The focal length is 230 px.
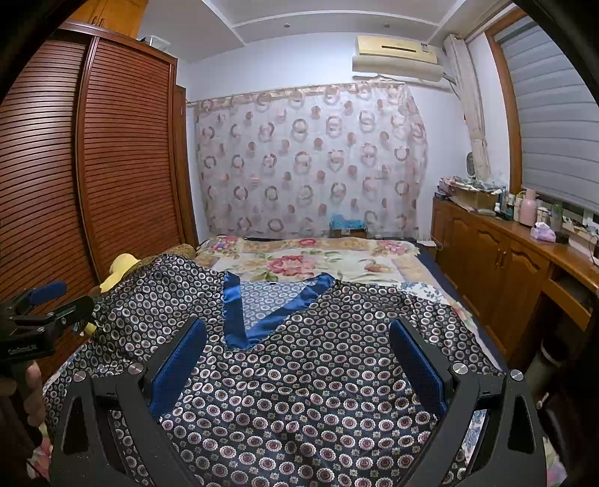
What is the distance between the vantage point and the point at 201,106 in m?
1.96

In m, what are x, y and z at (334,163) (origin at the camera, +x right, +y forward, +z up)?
(0.352, 2.024, 0.872)

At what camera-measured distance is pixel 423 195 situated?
199.2cm

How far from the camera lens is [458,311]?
2.439 feet

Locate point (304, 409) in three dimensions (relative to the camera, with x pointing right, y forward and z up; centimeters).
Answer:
(0.8, 21.7, -16.7)

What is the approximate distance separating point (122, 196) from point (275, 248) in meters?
0.98

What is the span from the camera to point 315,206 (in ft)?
7.15

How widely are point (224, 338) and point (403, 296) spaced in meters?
0.32

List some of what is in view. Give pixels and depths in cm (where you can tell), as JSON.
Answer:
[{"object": "wooden sideboard", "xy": [505, 255]}, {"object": "cardboard box", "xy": [473, 199], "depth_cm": 129.9}, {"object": "bed", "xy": [318, 262], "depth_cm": 127.2}]

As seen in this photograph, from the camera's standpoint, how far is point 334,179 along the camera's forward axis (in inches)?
81.72

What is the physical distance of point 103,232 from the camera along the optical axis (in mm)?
777

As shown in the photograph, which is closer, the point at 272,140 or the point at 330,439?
the point at 330,439

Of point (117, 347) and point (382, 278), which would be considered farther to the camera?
point (382, 278)

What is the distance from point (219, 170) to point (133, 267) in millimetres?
1929

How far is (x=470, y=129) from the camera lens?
56.21 inches

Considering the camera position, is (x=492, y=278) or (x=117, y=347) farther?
(x=492, y=278)

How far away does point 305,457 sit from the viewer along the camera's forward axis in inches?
6.30

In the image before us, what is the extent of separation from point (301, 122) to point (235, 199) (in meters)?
1.01
